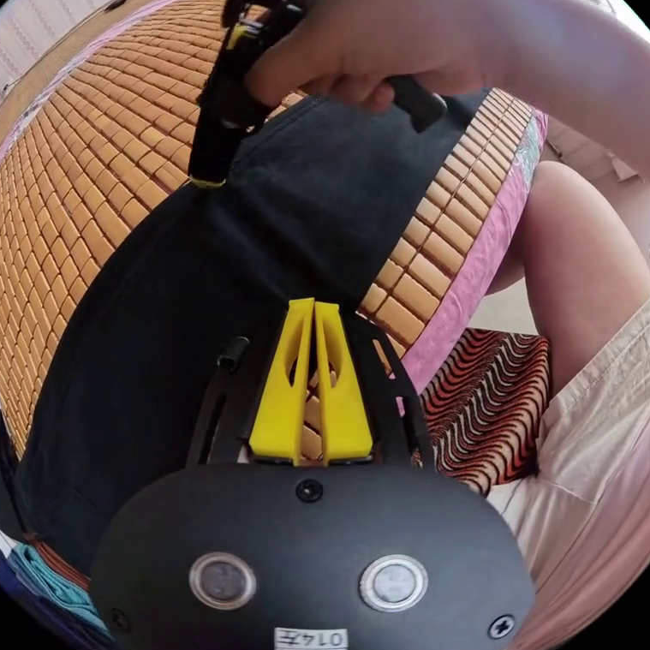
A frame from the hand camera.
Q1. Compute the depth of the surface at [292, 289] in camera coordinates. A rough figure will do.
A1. 18 cm

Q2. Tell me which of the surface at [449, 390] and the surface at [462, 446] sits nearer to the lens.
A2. the surface at [462, 446]

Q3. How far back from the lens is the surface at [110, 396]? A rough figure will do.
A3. 16 cm

